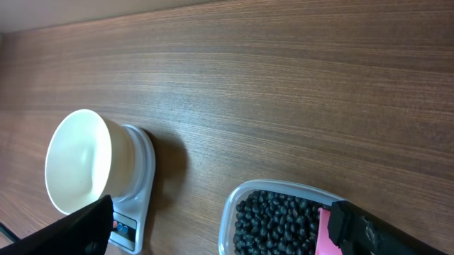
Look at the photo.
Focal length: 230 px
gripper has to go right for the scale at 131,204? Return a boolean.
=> false
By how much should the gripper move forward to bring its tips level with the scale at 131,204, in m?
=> 0.235 meters
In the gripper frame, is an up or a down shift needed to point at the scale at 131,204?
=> down
